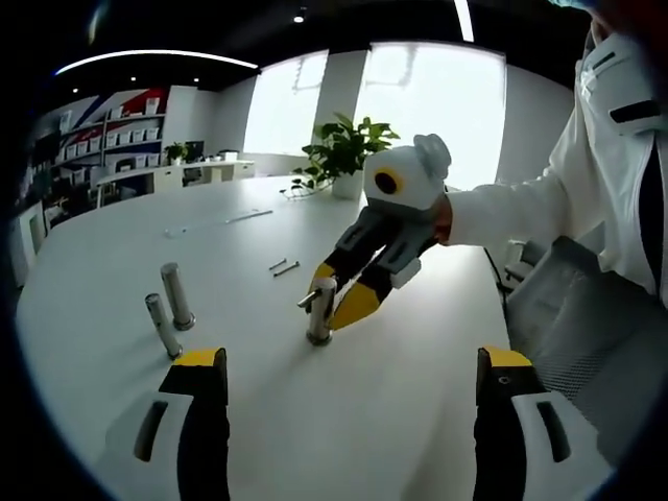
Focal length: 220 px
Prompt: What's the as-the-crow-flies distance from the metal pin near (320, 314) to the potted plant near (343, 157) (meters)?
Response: 0.75 meters

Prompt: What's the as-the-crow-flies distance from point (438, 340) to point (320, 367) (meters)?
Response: 0.14 meters

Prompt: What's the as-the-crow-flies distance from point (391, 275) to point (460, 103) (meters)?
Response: 2.56 meters

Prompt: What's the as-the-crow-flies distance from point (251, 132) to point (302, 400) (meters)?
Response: 4.46 meters

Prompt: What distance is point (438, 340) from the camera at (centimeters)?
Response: 22 centimeters

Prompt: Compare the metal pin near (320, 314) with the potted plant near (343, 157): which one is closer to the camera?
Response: the metal pin

